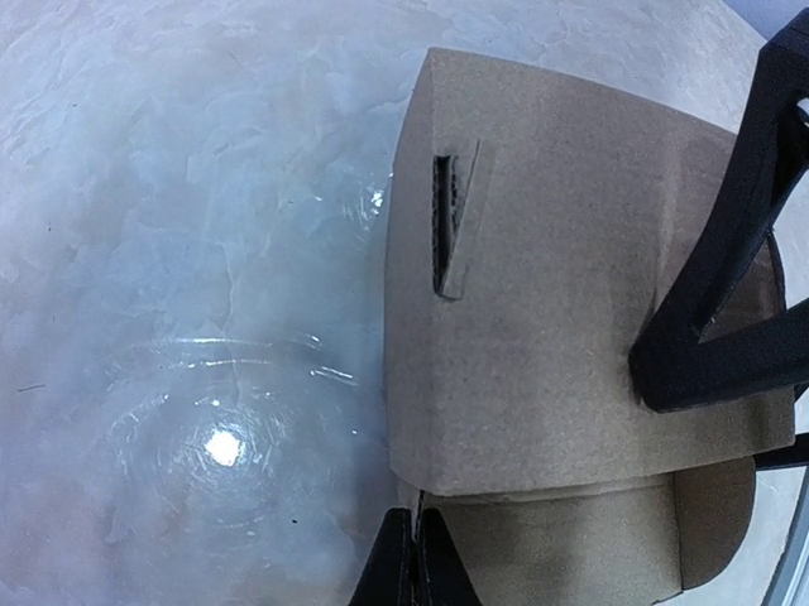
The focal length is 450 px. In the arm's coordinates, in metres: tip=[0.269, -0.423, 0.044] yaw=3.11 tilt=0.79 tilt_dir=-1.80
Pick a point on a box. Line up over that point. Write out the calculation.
Box: pixel (551, 195)
Going straight down, the gripper lands at: (390, 506)
Gap right in the picture: about 0.026 m
Gap up in the picture: about 0.068 m
Picture right, in the arm's axes = (cos(yaw), sin(yaw)) = (cos(3.11), sin(3.11)) = (-1.000, 0.032)
Picture up, in the arm's axes = (-sin(yaw), cos(yaw)) = (-0.032, -1.000)
Move = gap right * picture right + gap up * picture up = 0.026 * (-1.000, 0.032) + 0.068 * (-0.032, -1.000) = (-0.028, -0.067) m
New position = tip + move = (0.269, -0.423) + (-0.028, -0.067) = (0.241, -0.490) m
Length of the move = sqrt((-0.028)^2 + (-0.067)^2) = 0.073 m
Lined up to begin with (within 0.02 m)? 0.073 >= 0.02, so no
